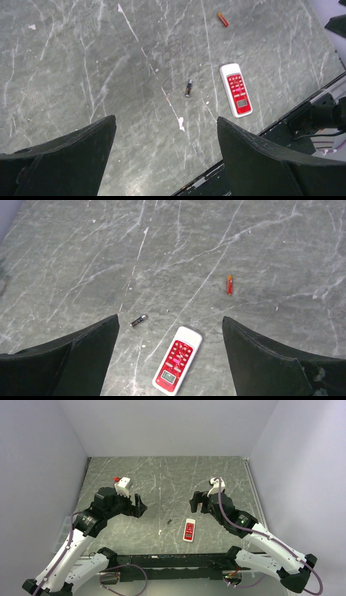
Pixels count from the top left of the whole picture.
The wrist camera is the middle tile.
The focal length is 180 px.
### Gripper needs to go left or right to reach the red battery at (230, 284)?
Right.

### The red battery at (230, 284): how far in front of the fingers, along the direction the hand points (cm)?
Approx. 18.5 cm.

